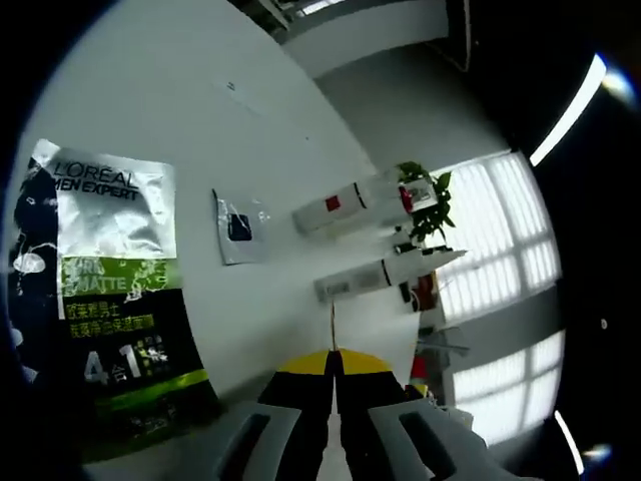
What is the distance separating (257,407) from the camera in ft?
0.175

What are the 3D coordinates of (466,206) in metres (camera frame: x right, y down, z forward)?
(1.211, -0.412, 1.586)

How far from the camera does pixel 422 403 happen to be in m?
0.055

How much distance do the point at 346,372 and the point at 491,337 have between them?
87.15 inches

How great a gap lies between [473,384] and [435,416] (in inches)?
96.94

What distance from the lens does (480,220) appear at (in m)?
1.539

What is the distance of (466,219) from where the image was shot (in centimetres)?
160.0

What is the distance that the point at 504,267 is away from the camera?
1468mm

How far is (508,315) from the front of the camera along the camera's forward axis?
142.4 centimetres

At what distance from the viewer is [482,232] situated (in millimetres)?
1542

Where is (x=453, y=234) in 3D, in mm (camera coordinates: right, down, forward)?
(1096, -162, 1669)

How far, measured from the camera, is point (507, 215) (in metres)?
1.422

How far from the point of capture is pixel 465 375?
5.154ft

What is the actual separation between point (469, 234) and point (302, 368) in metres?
1.974

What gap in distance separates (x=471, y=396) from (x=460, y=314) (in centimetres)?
104.6

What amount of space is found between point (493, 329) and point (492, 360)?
362mm

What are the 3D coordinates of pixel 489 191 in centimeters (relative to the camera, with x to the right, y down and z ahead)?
(143.7, -55.4, 146.9)

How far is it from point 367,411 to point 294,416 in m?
0.023
